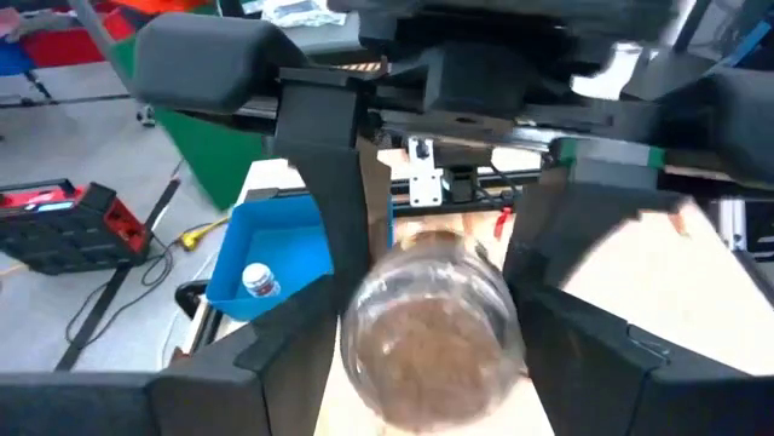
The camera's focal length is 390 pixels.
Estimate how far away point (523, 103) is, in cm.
10.5
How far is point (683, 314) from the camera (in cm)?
49.2
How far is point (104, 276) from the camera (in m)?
1.802
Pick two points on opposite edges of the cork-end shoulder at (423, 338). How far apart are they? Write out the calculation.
Physical size ≈ 4.4 cm
Opposite edges: (348, 376), (509, 295)
Size in pixels = √((509 - 348)² + (376 - 295)²) = 180 px
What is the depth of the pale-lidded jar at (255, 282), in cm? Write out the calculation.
Physical size ≈ 4.0 cm
Opposite edges: (246, 288), (272, 273)
Size in pixels = √((272 - 246)² + (288 - 273)²) = 30 px
Distance from the camera = focal length × physical size / size in pixels = 390 × 4.0 / 30 = 52.0 cm
